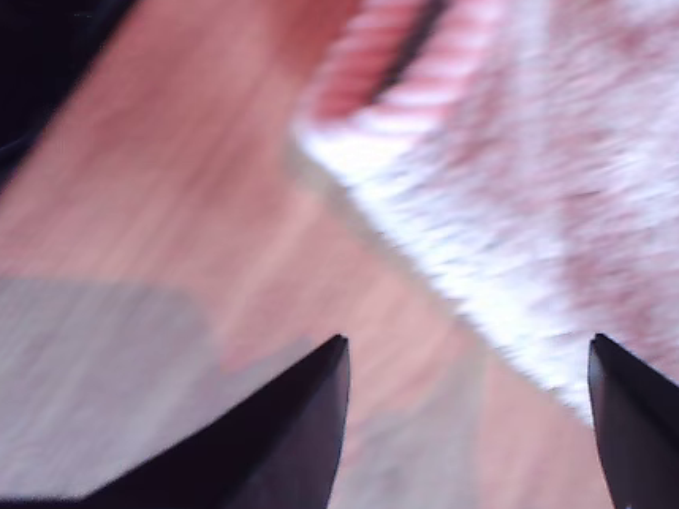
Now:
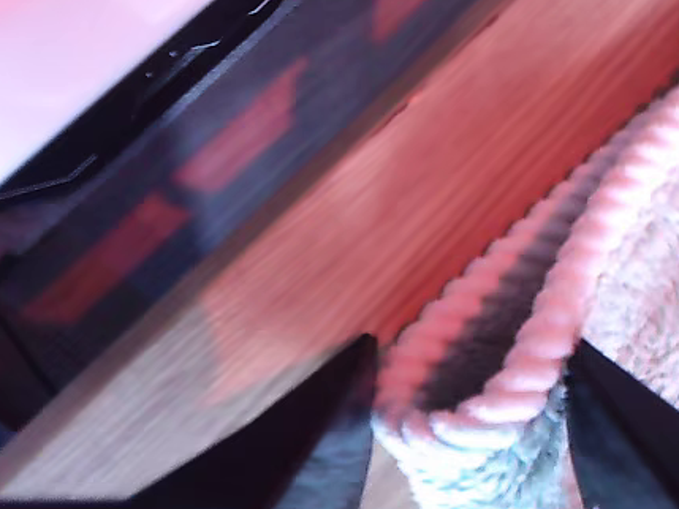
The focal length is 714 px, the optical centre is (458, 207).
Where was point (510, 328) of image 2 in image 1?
[418, 28]
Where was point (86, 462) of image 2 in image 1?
[46, 201]
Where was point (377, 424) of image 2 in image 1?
[308, 127]
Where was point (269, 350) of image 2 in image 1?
[195, 84]
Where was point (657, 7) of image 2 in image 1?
out of view
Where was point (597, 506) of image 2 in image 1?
on the gripper
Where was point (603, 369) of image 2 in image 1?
on the gripper
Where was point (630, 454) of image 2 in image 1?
on the gripper
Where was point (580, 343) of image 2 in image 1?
on the gripper
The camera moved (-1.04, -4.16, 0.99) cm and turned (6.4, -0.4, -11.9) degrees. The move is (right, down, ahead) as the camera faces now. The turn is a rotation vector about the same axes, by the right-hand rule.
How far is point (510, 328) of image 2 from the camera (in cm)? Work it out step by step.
Same point in image 1: (418, 28)
Lens distortion: small
Without the rotation = (418, 28) rotated by (-6.4, 0.4, 11.9) degrees = (453, 107)
Disparity in y = 107 - 328 = -221 px
Pixels from centre = 107 - 207 = -100 px
Depth = (focal length * move down - pixels from centre * move ahead) / disparity = (714 * (-4.16) - (-100) * 0.99) / (-221) = (-2970.24 - (-99)) / (-221) = -2871.24 / (-221) = 13.0 cm
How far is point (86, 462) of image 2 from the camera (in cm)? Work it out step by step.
Same point in image 1: (46, 201)
Lens distortion: small
Without the rotation = (46, 201) rotated by (-6.4, 0.4, 11.9) degrees = (55, 196)
Disparity in y = 196 - 462 = -266 px
Pixels from centre = 196 - 207 = -11 px
Depth = (focal length * move down - pixels from centre * move ahead) / disparity = (714 * (-4.16) - (-11) * 0.99) / (-266) = (-2970.24 - (-10.89)) / (-266) = -2959.35 / (-266) = 11.1 cm
